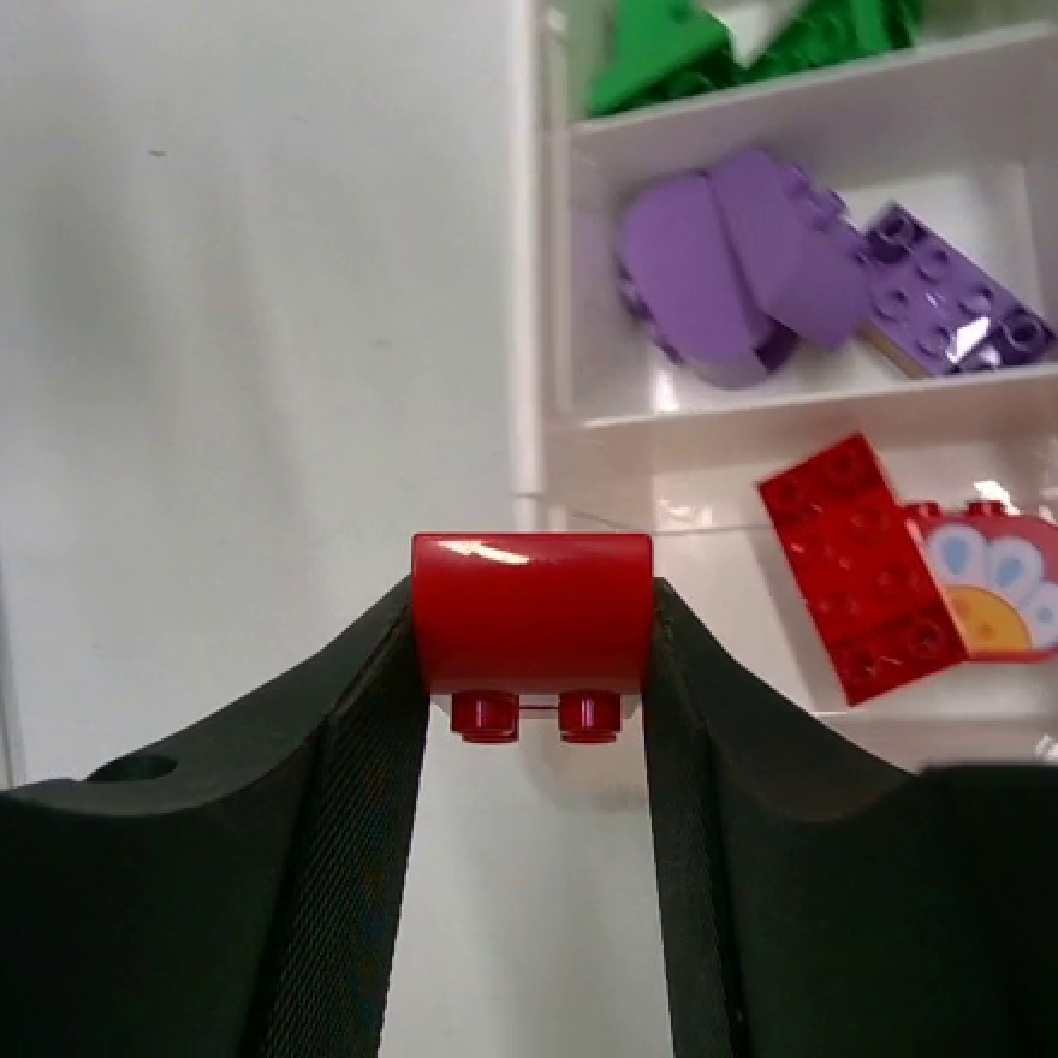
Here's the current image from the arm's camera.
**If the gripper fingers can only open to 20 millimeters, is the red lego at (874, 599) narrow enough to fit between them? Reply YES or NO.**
NO

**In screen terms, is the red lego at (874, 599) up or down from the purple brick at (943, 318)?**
down

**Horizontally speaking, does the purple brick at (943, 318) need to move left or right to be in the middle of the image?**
left

